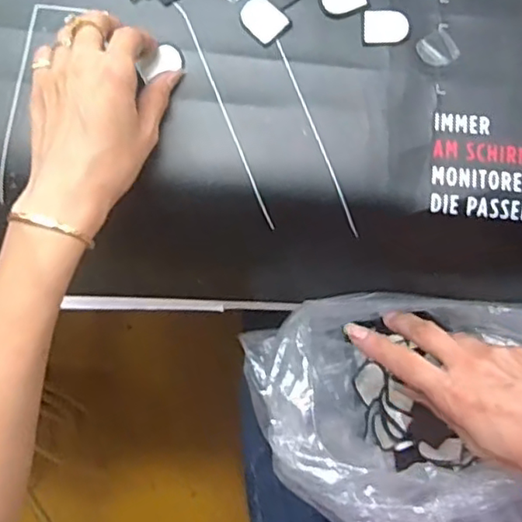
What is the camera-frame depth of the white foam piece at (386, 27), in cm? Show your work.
Edge pixels: (362, 26), (409, 26)
Physical span across the view ≈ 3.3 cm
Apparent span = 409 − 362 = 47 px
Focal length ≈ 610 px
Depth = focal length × physical span ÷ apparent span = 610 × 3.3 ÷ 47 = 42.8 cm
